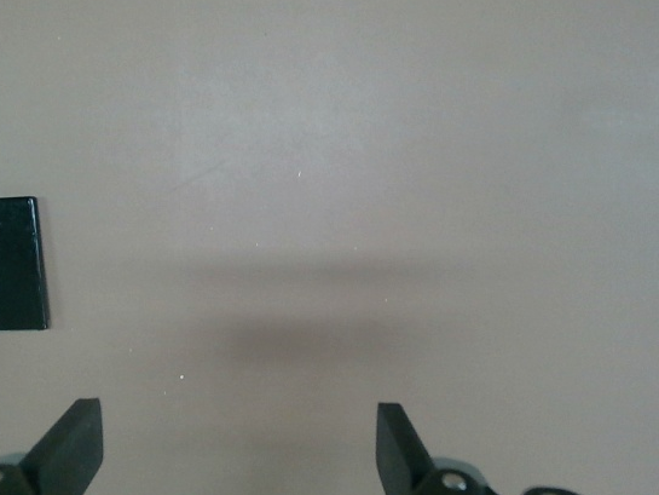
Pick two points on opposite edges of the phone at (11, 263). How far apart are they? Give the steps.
Real size ≈ 15.5 cm
Edges: (4, 199), (19, 330)
Size in pixels = √((19 - 4)² + (330 - 199)²) = 132 px
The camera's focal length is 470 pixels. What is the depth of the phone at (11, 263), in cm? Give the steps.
Distance = focal length × real size / size in pixels = 470 × 15.5 / 132 = 55.2 cm
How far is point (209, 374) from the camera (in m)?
0.559
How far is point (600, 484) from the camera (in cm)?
56.6
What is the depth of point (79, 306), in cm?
55.2
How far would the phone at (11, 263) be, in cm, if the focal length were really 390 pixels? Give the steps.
Distance = focal length × real size / size in pixels = 390 × 15.5 / 132 = 45.8 cm
